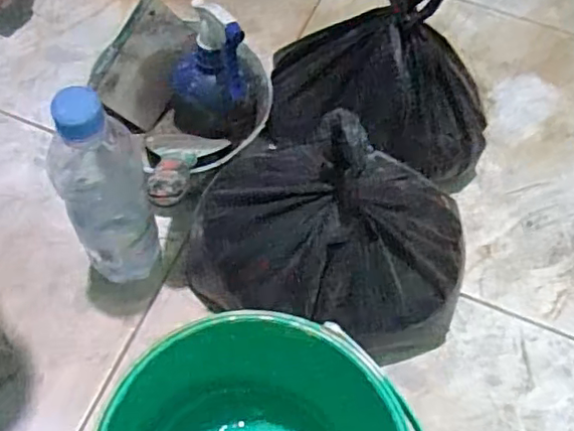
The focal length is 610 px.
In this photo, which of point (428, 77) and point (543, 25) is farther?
point (543, 25)

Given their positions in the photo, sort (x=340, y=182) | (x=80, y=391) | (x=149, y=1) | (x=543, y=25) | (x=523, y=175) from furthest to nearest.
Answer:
(x=543, y=25), (x=523, y=175), (x=149, y=1), (x=80, y=391), (x=340, y=182)

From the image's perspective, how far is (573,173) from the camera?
675 millimetres

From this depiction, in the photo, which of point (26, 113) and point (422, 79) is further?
point (26, 113)

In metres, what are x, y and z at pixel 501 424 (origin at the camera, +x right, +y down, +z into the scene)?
(0.185, 0.181, 0.542)

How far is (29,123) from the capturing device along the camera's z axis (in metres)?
0.666

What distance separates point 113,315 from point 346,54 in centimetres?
32.9

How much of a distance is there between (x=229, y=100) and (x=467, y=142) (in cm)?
23.7

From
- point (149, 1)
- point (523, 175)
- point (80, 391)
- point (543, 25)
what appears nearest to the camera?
point (80, 391)

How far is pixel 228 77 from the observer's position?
1.934 feet

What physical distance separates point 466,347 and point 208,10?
1.265ft

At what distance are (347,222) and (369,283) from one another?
2.36 inches

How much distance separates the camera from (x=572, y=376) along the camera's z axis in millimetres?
569

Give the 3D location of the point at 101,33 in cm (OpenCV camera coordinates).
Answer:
(-22.4, -21.9, 72.9)

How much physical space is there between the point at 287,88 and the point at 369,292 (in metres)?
0.223

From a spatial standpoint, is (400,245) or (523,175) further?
(523,175)

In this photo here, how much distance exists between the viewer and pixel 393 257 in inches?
19.66

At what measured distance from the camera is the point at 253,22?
0.758 m

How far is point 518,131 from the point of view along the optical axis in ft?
2.297

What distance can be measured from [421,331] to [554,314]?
155 millimetres

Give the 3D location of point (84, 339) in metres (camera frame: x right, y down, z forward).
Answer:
(-0.186, 0.114, 0.556)

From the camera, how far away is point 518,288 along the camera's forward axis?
2.001 ft

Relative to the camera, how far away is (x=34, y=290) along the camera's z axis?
574mm
